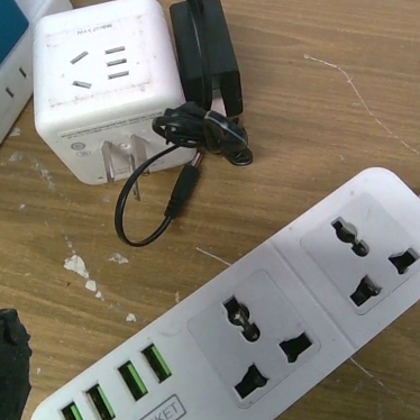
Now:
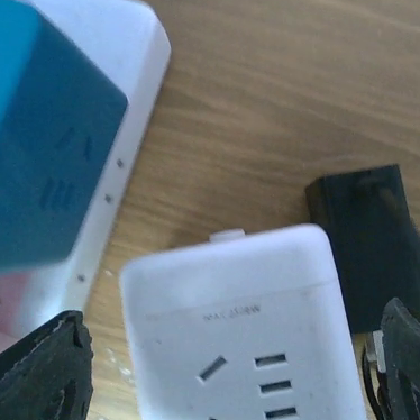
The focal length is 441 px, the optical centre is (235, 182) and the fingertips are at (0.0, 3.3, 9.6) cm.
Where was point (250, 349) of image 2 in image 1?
[103, 45]
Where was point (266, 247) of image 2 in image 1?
[119, 1]
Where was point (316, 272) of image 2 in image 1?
[147, 8]
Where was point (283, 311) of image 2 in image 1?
[125, 26]
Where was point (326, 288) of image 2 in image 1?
[152, 15]
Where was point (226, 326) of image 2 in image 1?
[90, 35]
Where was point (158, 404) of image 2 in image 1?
[44, 77]
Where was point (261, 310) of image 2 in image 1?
[112, 26]
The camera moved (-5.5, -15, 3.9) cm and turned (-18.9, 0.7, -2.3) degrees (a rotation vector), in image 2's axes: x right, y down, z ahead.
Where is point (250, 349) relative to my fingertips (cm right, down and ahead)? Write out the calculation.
In image 1: (103, 45)
Lens distortion: small
With the camera's turn undone = (103, 45) rotated by (18.9, -0.7, 2.3) degrees = (82, -148)
Parallax in y = -148 - 349 = -497 px
Pixels from centre = -148 - 182 = -330 px
Depth = (focal length × move down - pixels from centre × move ahead) / parallax = (441 × (-15) - (-330) × 3.9) / (-497) = (-6615 - (-1287)) / (-497) = -5328 / (-497) = 10.7 cm
Right of the camera = (x - centre x) × depth / focal length = (250 - 235) × 10.7 / 441 = 0.4 cm
Down from the camera = (y - centre y) × depth / focal length = (349 - 182) × 10.7 / 441 = 4.1 cm
From the fingertips = (right, down, depth) - fingertips = (0.4, 4.1, 10.7) - (0.0, 3.3, 9.6) = (0.4, 0.8, 1.1) cm
Would closing now pinch that exact spot? maybe
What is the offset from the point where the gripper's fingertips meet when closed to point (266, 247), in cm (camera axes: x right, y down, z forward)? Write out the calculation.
In image 1: (119, 1)
Lens distortion: small
With the camera's turn undone = (119, 1) rotated by (18.9, -0.7, 2.3) degrees = (98, -212)
Parallax in y = -212 - 247 = -459 px
Pixels from centre = -212 - 182 = -394 px
Depth = (focal length × move down - pixels from centre × move ahead) / parallax = (441 × (-15) - (-394) × 3.9) / (-459) = (-6615 - (-1536.6)) / (-459) = -5078.4 / (-459) = 11.1 cm
Right of the camera = (x - centre x) × depth / focal length = (266 - 235) × 11.1 / 441 = 0.8 cm
Down from the camera = (y - centre y) × depth / focal length = (247 - 182) × 11.1 / 441 = 1.6 cm
From the fingertips = (right, down, depth) - fingertips = (0.8, 1.6, 11.1) - (0.0, 3.3, 9.6) = (0.8, -1.7, 1.5) cm
Would closing now pinch that exact spot? no
